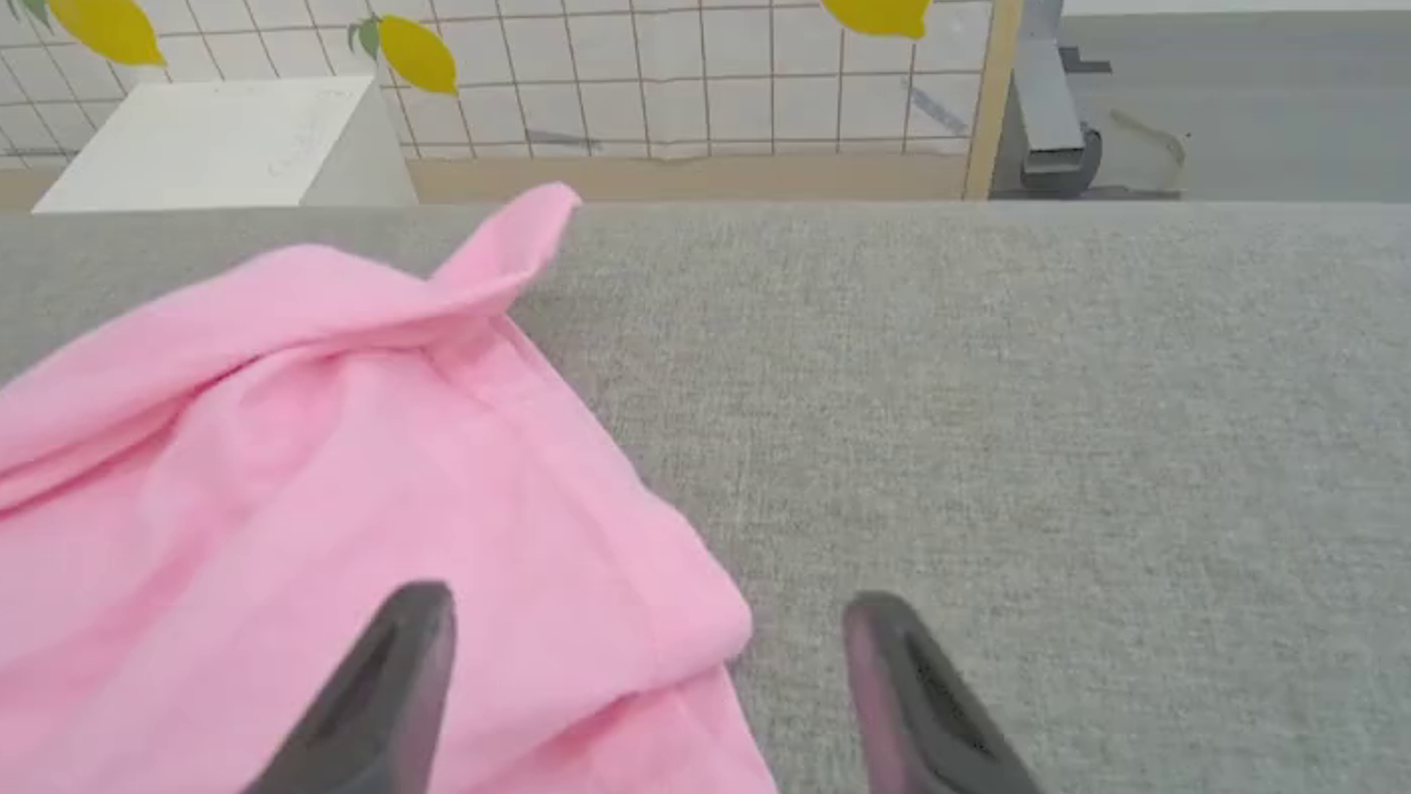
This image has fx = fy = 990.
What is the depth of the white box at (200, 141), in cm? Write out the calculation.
Physical span ≈ 24.6 cm
Endpoints: (85, 144), (398, 137)
Span in the image = √((398 - 85)² + (144 - 137)²) = 313 px
Distance = focal length × physical span / span in the image = 990 × 24.6 / 313 = 77.8 cm
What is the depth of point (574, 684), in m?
0.159
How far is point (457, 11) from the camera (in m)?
0.728
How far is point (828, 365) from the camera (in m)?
0.219
